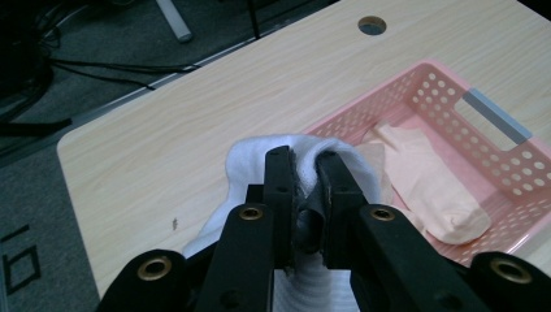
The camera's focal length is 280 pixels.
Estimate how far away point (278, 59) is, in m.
0.48
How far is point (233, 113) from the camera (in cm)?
43.3
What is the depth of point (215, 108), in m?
0.44
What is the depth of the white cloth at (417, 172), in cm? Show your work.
Actual span ≈ 17.5 cm
Edges: (380, 124), (470, 240)
Apparent span = √((470 − 380)² + (240 − 124)²) = 147 px
Distance = focal length × actual span ÷ apparent span = 280 × 17.5 ÷ 147 = 33.3 cm
